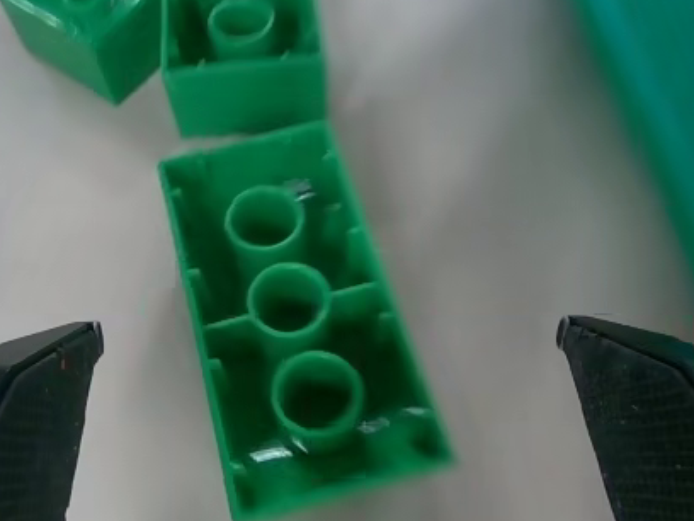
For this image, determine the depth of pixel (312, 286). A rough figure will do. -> Roughly 105 mm
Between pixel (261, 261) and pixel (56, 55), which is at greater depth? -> Pixel (56, 55)
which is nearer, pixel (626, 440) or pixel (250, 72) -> Pixel (626, 440)
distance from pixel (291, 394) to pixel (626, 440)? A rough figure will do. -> Roughly 46 mm
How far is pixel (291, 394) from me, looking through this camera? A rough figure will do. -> Roughly 101 mm
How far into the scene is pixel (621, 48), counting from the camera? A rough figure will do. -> Roughly 124 mm
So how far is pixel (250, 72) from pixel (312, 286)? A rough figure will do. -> Roughly 51 mm
